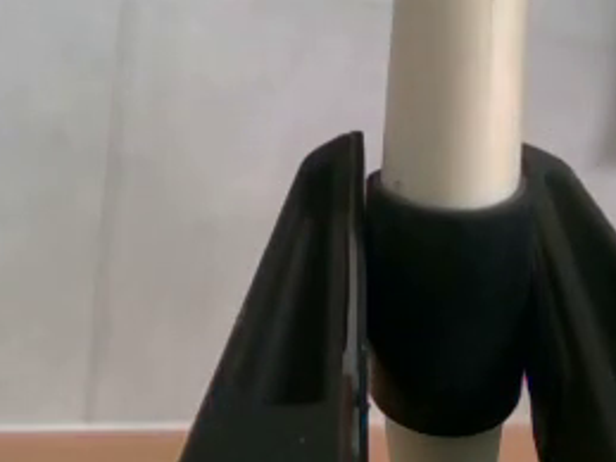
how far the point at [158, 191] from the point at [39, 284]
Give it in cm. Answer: Roughly 12.3 cm
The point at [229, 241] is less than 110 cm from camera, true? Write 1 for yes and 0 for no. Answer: 1
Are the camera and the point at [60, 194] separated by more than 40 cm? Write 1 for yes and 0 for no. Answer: 1
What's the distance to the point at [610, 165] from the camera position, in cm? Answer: Roughly 72.9 cm
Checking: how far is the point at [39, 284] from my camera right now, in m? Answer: Roughly 0.648 m
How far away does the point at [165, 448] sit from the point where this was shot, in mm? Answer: Roughly 676 mm
